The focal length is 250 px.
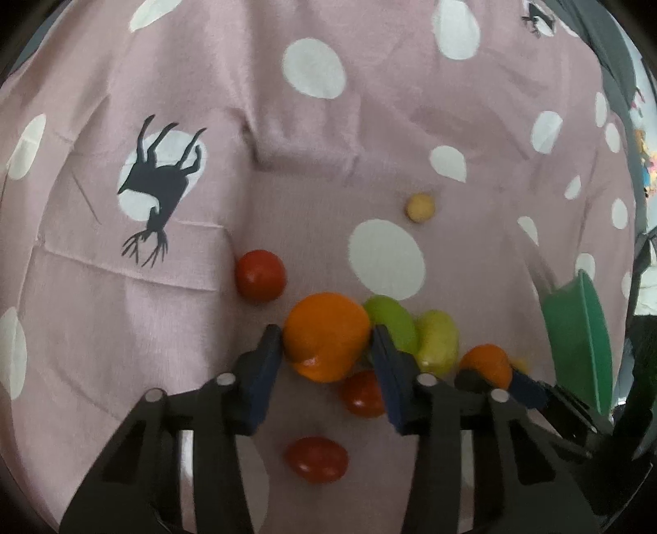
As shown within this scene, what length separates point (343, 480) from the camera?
0.347 ft

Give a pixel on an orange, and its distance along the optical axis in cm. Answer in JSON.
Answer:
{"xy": [327, 335], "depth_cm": 9.9}

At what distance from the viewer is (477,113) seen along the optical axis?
217 millimetres

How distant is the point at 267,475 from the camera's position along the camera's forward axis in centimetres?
9.1

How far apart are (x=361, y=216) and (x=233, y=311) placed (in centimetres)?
12.8

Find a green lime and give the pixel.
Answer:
[392, 325]

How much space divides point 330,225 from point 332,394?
0.382 feet

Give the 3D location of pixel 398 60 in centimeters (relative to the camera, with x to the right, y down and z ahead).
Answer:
(6.9, -21.0, 18.2)

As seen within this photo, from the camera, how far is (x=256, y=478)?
0.274 feet

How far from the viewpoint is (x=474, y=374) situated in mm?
124

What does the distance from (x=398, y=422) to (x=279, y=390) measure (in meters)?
0.077

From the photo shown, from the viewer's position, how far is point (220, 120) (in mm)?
147

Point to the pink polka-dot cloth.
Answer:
(205,62)

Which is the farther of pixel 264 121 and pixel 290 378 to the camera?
pixel 264 121

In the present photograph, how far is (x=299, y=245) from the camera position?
0.167 metres

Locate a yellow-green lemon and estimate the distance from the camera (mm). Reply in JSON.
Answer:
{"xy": [437, 343], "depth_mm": 134}

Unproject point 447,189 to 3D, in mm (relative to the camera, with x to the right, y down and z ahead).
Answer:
(120, -81, 227)

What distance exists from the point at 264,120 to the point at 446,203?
0.187 m

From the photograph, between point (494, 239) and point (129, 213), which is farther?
point (494, 239)

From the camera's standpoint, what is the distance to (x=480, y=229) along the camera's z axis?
0.234 metres

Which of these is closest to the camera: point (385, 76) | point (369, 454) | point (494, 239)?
point (369, 454)
